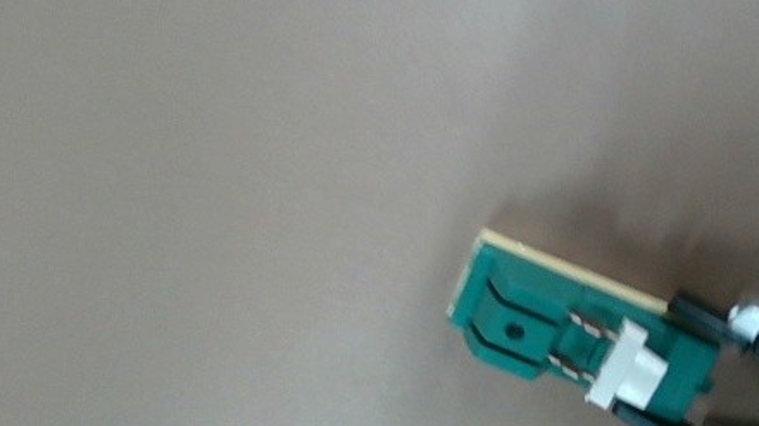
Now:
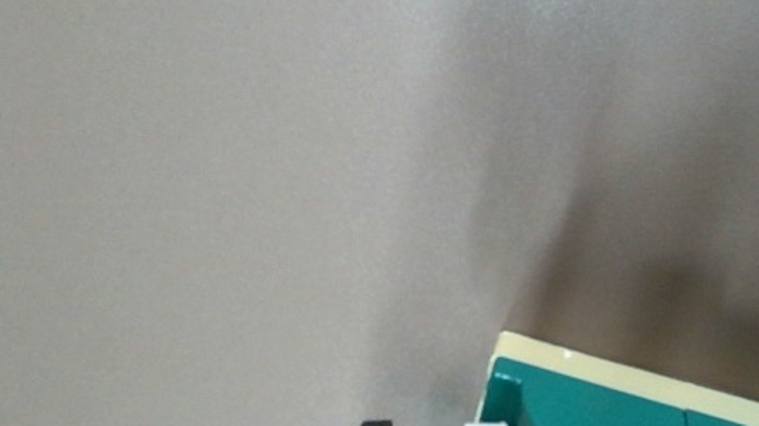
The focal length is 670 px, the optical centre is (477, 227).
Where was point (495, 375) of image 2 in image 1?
[482, 250]
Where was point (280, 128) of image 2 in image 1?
[370, 92]
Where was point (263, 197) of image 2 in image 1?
[351, 132]
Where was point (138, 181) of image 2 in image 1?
[272, 111]
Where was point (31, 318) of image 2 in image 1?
[180, 189]
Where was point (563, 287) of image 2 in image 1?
[525, 208]
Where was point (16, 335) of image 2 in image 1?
[167, 200]
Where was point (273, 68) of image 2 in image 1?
[371, 55]
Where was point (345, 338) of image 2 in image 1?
[389, 224]
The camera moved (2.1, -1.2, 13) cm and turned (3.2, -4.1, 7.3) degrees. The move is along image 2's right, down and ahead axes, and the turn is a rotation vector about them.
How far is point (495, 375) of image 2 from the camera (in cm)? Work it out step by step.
In image 1: (482, 250)
Lens distortion: small
With the camera's turn undone = (482, 250) rotated by (-3.2, 4.1, -7.3) degrees = (535, 284)
Disparity in y = 284 - 375 = -91 px
Pixels from centre = 284 - 227 = 57 px
Depth = (focal length × move down - pixels from centre × move ahead) / disparity = (670 × (-1.2) - 57 × 13) / (-91) = (-804 - 741) / (-91) = -1545 / (-91) = 17.0 cm
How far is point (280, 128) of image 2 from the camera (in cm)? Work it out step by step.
In image 1: (370, 92)
Lens distortion: small
With the camera's turn undone = (370, 92) rotated by (-3.2, 4.1, -7.3) degrees = (406, 143)
Disparity in x = 406 - 280 = 126 px
Pixels from centre = 406 - 477 = -71 px
Depth = (focal length × move right - pixels from centre × move ahead) / disparity = (670 × 2.1 - (-71) × 13) / 126 = (1407 - (-923)) / 126 = 2330 / 126 = 18.5 cm
